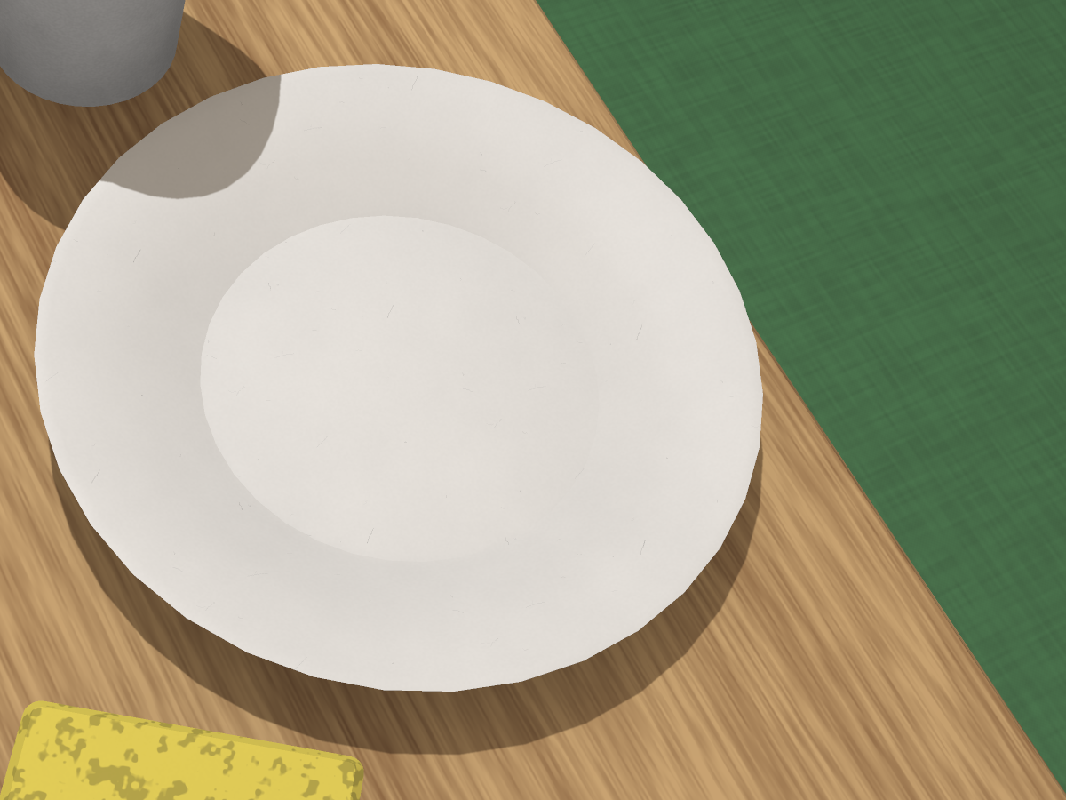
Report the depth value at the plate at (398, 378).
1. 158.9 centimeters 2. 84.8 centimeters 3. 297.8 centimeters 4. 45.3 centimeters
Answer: 4
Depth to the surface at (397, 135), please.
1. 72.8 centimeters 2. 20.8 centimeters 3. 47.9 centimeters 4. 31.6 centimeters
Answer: 3
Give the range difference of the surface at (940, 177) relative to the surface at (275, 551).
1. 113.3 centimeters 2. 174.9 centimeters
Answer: 1
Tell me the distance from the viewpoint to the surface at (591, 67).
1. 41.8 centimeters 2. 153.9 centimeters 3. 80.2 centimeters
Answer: 2
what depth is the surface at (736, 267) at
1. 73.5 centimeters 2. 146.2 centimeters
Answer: 2
